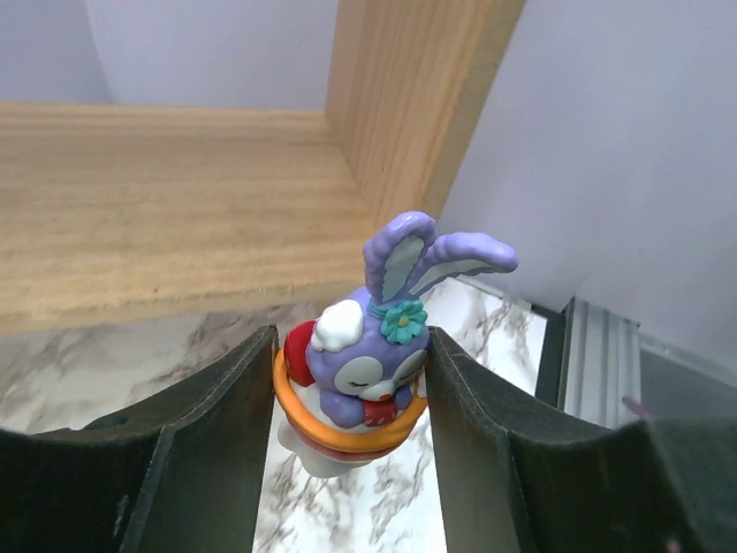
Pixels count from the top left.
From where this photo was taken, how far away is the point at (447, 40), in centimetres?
It's about 19.9 centimetres away.
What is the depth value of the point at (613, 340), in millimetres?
I'd say 582 millimetres.
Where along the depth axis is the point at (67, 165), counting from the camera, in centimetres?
It's 29.4 centimetres away.
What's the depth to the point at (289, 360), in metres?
About 0.137 metres.
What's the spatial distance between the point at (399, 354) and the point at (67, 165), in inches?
It's about 11.2 inches.
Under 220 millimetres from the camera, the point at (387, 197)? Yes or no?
no
